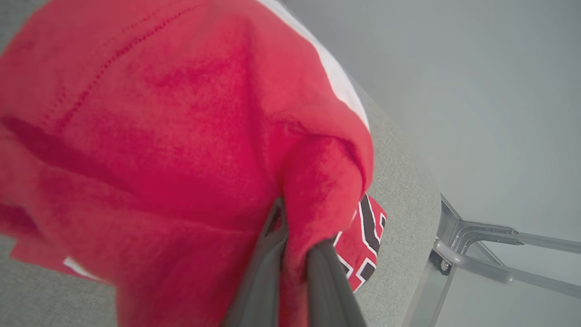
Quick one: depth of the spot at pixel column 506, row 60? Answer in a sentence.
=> It's roughly 35.3 cm from the lens.
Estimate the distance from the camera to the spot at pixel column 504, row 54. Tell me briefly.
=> Approximately 34.8 cm.
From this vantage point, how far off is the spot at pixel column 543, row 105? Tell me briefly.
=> Roughly 37.8 cm from the viewpoint.
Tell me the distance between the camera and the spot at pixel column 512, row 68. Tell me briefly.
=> Maybe 35.9 cm.
